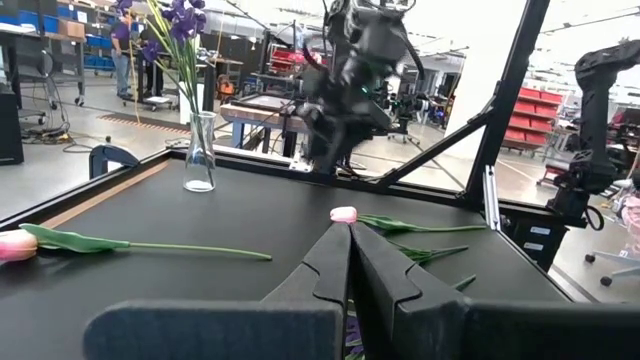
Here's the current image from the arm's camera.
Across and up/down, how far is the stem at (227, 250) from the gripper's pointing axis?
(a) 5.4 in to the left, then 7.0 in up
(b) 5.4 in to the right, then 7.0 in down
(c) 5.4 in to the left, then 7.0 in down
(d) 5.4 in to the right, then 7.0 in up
c
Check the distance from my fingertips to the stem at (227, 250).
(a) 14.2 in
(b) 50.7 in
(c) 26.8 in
a
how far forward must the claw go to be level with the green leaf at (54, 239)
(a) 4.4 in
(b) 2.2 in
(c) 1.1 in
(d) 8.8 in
d
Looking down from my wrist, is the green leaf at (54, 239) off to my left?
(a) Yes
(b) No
a
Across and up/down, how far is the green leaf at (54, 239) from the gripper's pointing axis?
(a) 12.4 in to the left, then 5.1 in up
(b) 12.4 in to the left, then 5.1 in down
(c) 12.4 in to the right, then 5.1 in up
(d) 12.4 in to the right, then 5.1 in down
b
